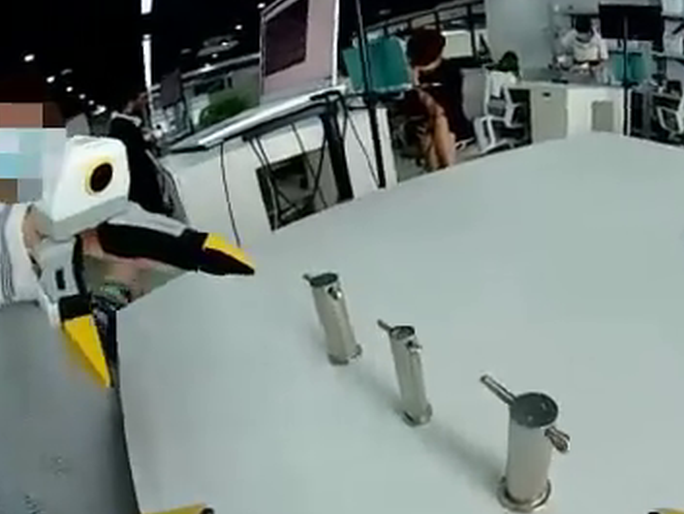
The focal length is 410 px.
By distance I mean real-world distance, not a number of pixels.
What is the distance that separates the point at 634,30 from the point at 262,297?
389.4 centimetres

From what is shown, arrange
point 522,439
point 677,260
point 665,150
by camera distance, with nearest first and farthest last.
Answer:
point 522,439 < point 677,260 < point 665,150

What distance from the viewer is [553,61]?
14.725ft

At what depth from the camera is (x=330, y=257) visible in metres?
0.467

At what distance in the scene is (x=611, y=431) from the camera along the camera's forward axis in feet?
0.571

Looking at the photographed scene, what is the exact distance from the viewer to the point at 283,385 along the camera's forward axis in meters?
0.283

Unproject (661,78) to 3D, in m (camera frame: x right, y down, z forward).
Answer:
(3.626, -2.426, 3.514)

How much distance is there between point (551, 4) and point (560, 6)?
0.144 m

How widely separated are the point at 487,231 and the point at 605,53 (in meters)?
4.253

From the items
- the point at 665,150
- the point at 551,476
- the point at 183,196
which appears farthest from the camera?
the point at 183,196

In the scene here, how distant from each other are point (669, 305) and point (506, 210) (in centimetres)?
26.3

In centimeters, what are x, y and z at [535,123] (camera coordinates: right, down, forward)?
(156.6, -120.2, 308.5)

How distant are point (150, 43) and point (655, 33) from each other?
5.353 metres

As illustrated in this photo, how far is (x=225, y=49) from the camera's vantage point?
15.568 feet

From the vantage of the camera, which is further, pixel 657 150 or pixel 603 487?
pixel 657 150

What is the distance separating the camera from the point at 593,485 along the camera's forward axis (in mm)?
149

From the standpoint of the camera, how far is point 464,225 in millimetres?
471

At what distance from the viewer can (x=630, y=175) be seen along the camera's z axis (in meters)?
0.567

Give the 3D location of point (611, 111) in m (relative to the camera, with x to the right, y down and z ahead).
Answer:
(2.307, -1.446, 2.967)

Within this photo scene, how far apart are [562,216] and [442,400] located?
1.079 ft

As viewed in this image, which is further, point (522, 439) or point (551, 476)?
point (551, 476)

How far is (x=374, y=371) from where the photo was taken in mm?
274

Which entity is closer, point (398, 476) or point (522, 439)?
point (522, 439)
